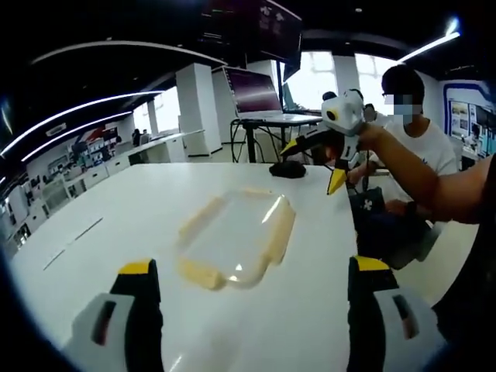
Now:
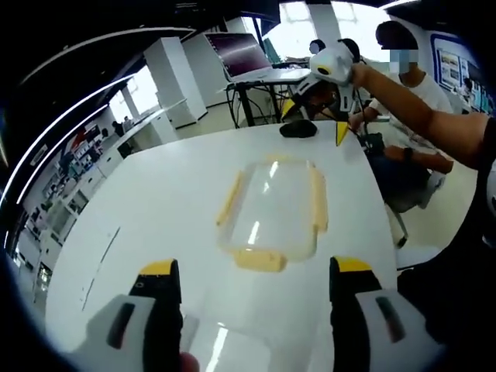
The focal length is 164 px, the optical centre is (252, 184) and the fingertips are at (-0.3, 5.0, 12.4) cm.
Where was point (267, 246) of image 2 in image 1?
[211, 263]
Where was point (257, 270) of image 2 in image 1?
[193, 281]
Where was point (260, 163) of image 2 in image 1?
[239, 193]
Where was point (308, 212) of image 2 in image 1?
[263, 243]
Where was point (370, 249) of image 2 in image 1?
[320, 290]
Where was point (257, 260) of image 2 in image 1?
[195, 272]
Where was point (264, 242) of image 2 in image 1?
[212, 259]
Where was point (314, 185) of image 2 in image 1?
[279, 219]
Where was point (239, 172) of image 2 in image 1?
[215, 197]
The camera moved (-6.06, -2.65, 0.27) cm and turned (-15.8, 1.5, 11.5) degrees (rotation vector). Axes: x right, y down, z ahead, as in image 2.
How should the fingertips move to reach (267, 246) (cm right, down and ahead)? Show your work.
Same point in image 1: (211, 263)
Lens distortion: small
With the camera's turn undone = (211, 263) rotated by (15.8, -1.5, -11.5) degrees = (221, 219)
Parallax in x = 221 - 267 = -46 px
Pixels from centre = 221 - 252 = -31 px
Depth = (focal length × move right - pixels from centre × move ahead) / parallax = (164 × (-6.06) - (-31) × 0.27) / (-46) = (-993.84 - (-8.37)) / (-46) = -985.47 / (-46) = 21.4 cm
Right of the camera ≈ 2.1 cm
Down from the camera ≈ 8.5 cm
Offset = (right, down, depth) - fingertips = (2.1, 8.5, 21.4) - (-0.3, 5.0, 12.4) = (2.4, 3.5, 9.0) cm
Between the fingers? no
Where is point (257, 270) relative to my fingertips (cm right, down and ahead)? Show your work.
Same point in image 1: (193, 281)
Lens distortion: too large to triangulate
Depth by eye ≈ 18.7 cm
Right of the camera ≈ 0.7 cm
Down from the camera ≈ 10.7 cm
Offset = (right, down, depth) - fingertips = (0.7, 10.7, 18.7) - (-0.3, 5.0, 12.4) = (1.0, 5.7, 6.3) cm
Between the fingers? no
